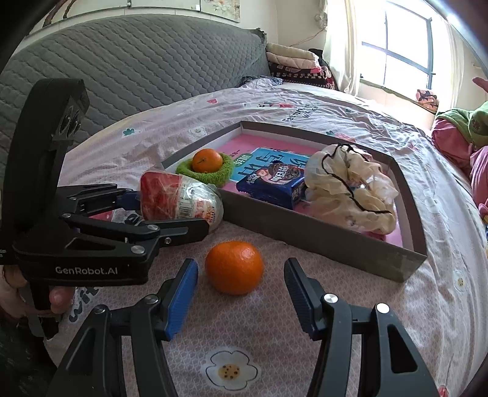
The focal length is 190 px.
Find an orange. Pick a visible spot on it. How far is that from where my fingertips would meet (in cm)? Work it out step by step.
Where the fingertips would meet: at (243, 265), depth ≈ 12.9 cm
Orange: at (234, 266), depth ≈ 11.4 cm
Forward = object depth - fingertip depth = 11.4 - 12.9 = -1.5 cm
Right of the fingertips ≈ -0.6 cm
Down from the fingertips ≈ -0.4 cm
Distance = √(forward² + right² + down²) = √((-1.5)² + (-0.6)² + (-0.4)²) = 1.7 cm
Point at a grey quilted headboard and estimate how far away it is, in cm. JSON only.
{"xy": [175, 62], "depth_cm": 65.6}
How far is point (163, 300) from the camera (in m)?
0.074
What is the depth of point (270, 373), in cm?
8.3
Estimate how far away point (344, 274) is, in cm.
12.8
